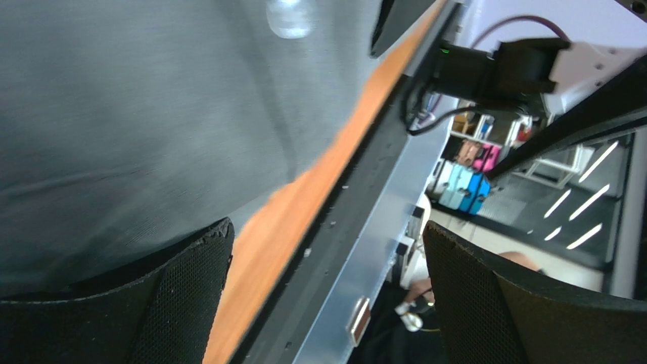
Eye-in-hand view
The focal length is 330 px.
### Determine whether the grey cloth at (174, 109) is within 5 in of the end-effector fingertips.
yes

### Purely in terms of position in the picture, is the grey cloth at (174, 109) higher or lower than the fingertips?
higher

